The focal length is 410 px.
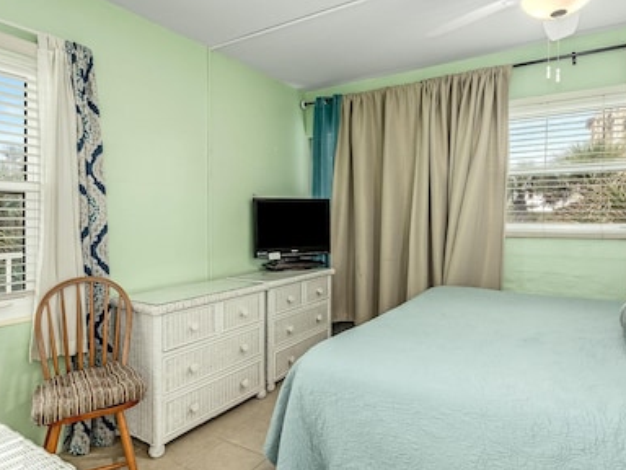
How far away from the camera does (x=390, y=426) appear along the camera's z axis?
1387 millimetres

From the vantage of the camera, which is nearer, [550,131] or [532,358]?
[532,358]

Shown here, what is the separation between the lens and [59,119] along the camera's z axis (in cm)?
200

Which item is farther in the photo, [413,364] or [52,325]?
[52,325]

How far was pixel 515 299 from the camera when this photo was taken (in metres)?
2.67

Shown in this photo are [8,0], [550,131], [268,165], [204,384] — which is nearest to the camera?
[8,0]

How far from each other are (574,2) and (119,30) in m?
2.35

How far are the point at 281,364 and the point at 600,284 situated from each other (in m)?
2.30

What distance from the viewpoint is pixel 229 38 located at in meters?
2.83

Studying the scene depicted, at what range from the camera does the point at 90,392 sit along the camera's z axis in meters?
1.77

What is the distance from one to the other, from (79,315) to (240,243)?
60.3 inches

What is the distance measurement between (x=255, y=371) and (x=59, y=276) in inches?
53.8

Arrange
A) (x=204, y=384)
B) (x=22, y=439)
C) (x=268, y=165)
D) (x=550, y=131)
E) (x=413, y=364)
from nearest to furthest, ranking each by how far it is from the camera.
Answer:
(x=22, y=439), (x=413, y=364), (x=204, y=384), (x=550, y=131), (x=268, y=165)

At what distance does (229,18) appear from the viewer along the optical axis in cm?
255

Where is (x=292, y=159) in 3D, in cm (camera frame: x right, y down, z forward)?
(-21, -75, 397)

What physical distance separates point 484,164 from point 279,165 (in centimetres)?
175

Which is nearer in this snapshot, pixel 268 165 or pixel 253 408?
pixel 253 408

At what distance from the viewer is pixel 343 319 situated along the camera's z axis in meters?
3.83

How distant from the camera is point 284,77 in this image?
369 centimetres

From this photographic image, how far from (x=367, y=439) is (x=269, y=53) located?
2.76 meters

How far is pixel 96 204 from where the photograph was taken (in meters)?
2.20

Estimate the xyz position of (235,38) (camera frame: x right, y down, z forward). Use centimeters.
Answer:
(-56, -140, 283)

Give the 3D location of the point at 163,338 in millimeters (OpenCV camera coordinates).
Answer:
(-797, 543, 2158)
